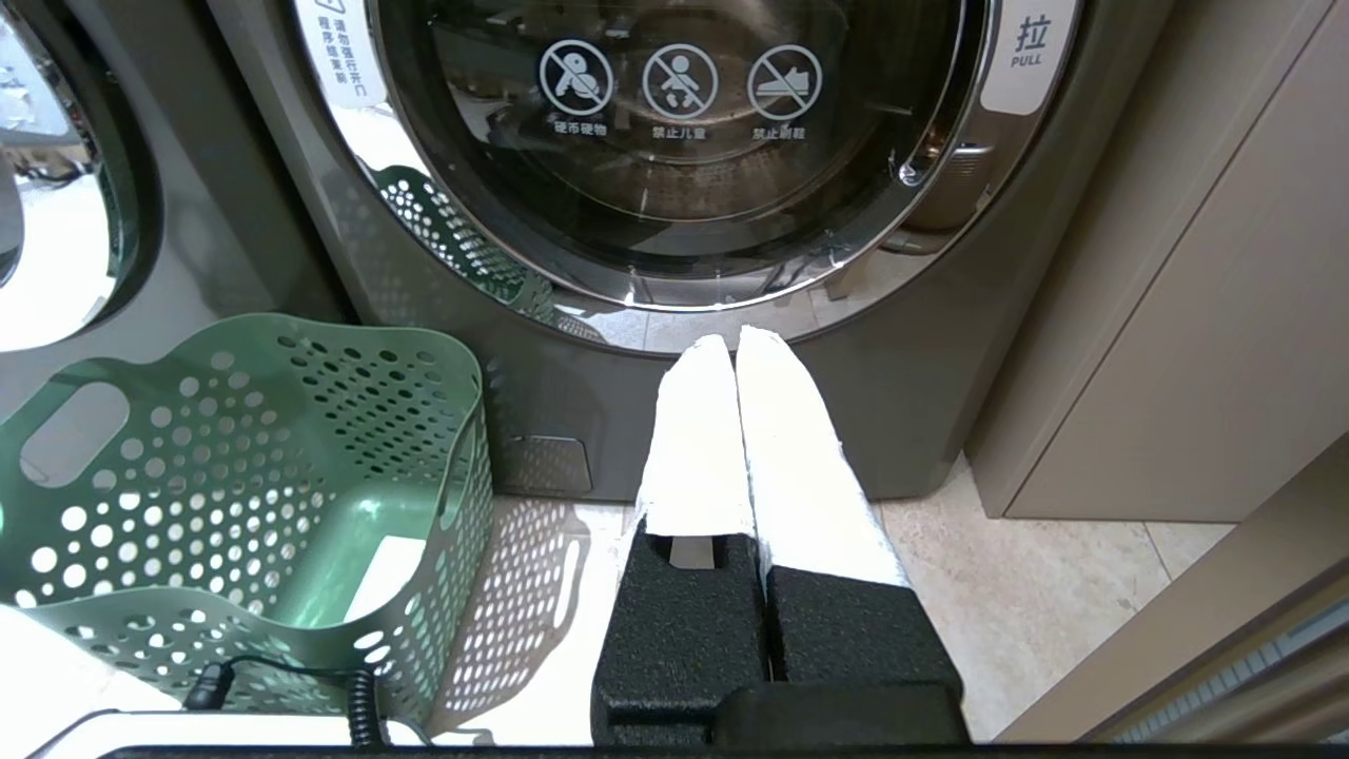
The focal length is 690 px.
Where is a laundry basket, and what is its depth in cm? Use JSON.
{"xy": [292, 460], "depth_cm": 78.6}
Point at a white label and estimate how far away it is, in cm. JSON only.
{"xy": [1033, 45], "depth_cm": 45.2}
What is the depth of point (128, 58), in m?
0.508
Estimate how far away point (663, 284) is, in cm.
59.9
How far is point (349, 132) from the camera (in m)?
0.511
